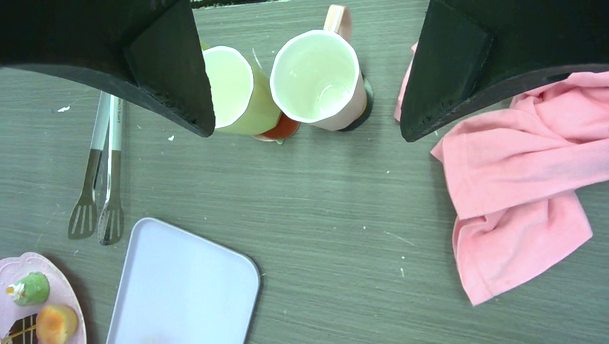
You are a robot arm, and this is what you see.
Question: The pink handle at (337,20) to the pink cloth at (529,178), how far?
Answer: 232 millimeters

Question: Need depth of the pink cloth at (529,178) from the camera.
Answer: 287 millimeters

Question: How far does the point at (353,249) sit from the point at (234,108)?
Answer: 218 millimeters

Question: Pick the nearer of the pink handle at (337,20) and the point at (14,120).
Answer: the pink handle at (337,20)

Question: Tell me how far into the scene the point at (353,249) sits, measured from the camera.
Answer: 381 millimeters

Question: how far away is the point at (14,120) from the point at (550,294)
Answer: 859 millimeters

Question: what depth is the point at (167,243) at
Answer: 461 millimeters

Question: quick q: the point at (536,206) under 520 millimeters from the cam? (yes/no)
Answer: yes

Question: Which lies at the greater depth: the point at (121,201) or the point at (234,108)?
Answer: the point at (121,201)

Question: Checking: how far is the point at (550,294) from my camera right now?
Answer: 319 millimeters

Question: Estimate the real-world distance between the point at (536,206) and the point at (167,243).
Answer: 468 millimeters

